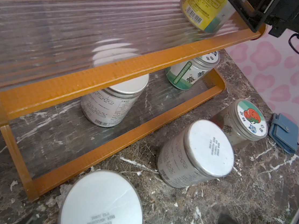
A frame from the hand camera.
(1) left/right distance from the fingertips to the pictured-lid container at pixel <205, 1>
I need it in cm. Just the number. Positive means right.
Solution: +11.5
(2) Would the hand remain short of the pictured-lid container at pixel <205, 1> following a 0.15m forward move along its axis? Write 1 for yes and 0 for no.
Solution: 1
